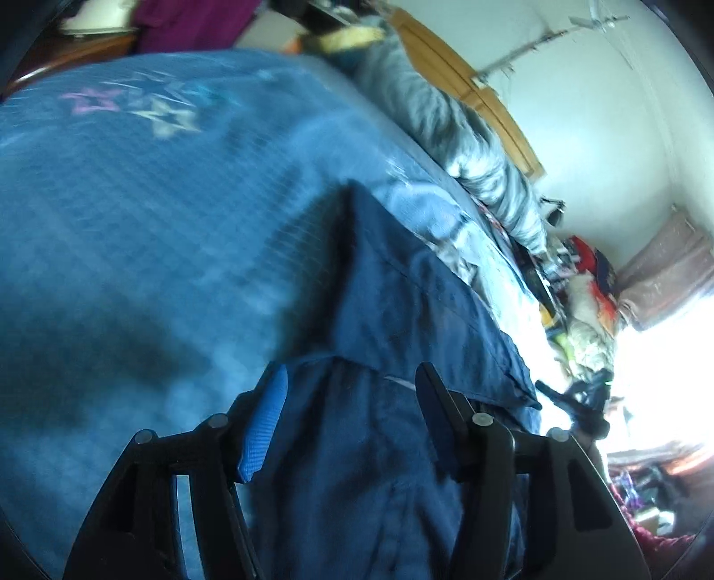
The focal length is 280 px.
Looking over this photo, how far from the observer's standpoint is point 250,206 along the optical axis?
21.0cm

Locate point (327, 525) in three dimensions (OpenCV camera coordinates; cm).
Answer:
(-1.5, 13.1, 12.1)

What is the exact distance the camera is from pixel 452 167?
1.100m

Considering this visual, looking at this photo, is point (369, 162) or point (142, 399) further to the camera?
point (369, 162)

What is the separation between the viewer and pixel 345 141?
0.444 meters

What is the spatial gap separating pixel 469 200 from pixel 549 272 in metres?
0.948

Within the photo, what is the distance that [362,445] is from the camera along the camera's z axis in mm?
168

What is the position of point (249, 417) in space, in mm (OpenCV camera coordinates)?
(-31, 36, 75)

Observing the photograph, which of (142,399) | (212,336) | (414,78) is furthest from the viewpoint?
(414,78)

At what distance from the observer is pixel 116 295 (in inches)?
4.26

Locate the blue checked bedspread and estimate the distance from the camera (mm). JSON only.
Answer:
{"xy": [134, 232], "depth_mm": 128}

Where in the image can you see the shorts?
[402, 321]

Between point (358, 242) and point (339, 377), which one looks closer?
point (339, 377)

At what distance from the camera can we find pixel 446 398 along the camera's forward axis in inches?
3.32

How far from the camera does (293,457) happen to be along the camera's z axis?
0.451 ft

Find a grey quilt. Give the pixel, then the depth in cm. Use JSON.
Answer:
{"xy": [469, 147], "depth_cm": 100.8}

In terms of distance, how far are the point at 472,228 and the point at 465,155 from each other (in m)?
0.486

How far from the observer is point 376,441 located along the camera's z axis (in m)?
0.177

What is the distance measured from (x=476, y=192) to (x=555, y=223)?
77.8cm

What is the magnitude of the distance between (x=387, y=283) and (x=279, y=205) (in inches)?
5.04
